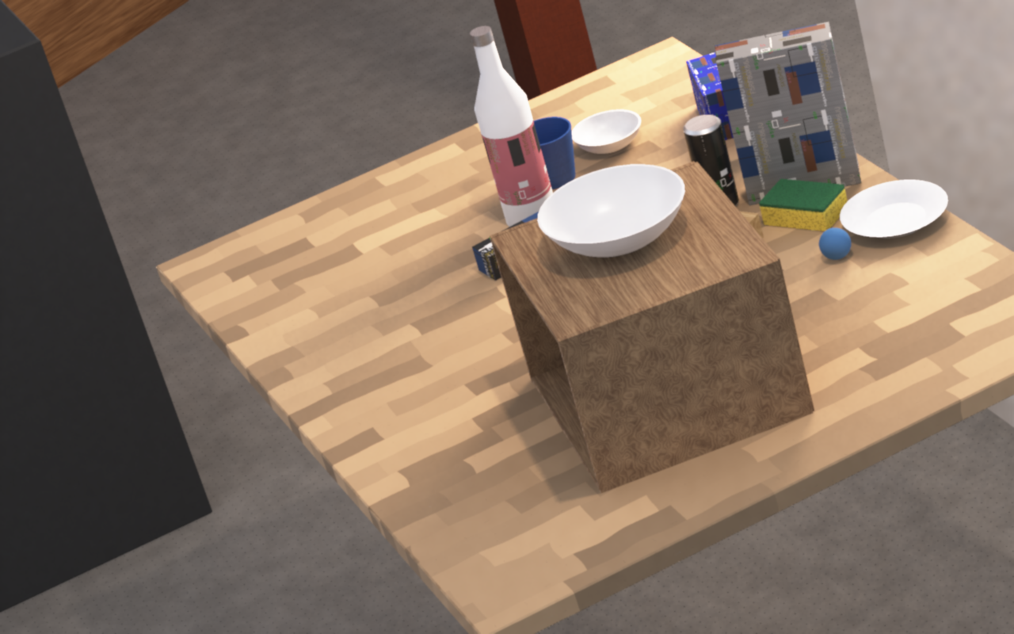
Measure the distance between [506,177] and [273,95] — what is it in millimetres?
2641

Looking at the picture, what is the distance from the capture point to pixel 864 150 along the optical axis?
18.792ft

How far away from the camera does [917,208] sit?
3880 millimetres

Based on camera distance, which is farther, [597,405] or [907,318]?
[907,318]

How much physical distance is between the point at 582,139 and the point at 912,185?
0.577 meters

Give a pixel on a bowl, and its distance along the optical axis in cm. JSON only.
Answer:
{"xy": [607, 131], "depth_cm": 429.0}

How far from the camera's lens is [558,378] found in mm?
3732

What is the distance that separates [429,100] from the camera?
641.1 cm

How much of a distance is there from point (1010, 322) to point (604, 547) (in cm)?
61.1

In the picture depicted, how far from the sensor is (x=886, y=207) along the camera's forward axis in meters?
3.904

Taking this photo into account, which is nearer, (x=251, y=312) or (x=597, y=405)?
(x=597, y=405)

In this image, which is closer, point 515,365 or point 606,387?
point 606,387

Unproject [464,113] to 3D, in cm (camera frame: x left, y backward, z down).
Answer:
(9.3, -631.1, -44.6)

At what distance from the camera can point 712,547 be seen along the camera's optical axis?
15.496 feet

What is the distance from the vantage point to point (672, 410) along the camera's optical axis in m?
3.474

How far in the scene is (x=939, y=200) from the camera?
3860mm

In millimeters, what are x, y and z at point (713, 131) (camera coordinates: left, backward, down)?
(-283, -3943, -254)

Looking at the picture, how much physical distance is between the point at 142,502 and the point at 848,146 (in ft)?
5.597
